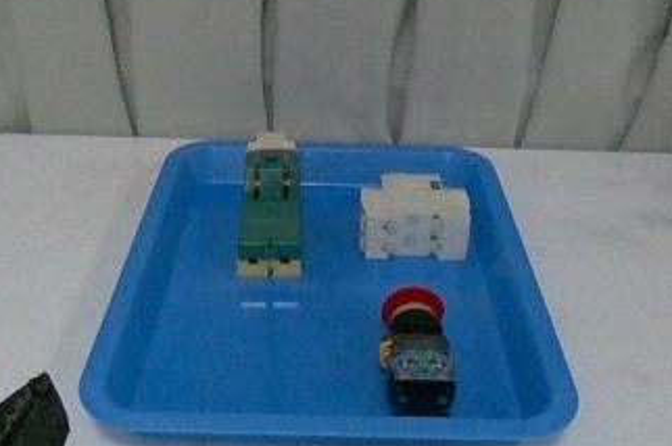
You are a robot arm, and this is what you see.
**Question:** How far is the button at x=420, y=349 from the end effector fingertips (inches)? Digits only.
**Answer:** 14.4

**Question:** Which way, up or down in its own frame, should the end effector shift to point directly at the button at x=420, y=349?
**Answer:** down

